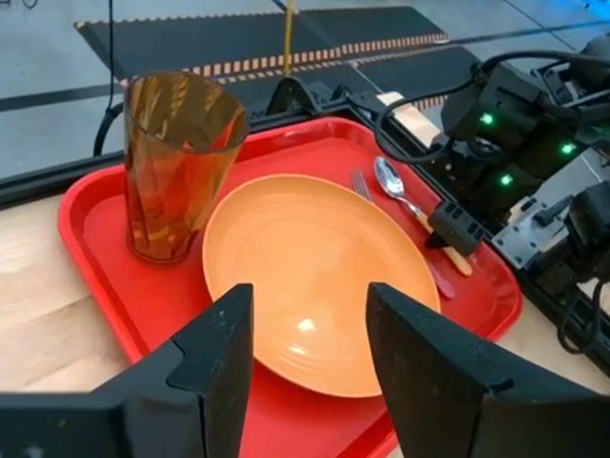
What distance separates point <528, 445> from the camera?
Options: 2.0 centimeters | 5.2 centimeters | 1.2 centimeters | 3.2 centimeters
5.2 centimeters
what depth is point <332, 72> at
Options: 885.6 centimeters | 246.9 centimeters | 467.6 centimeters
246.9 centimeters
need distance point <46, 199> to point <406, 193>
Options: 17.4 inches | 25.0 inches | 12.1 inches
17.4 inches
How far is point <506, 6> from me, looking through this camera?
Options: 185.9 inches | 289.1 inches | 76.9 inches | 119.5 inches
185.9 inches
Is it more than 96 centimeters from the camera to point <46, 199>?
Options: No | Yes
No
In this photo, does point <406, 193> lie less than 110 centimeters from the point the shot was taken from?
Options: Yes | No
Yes
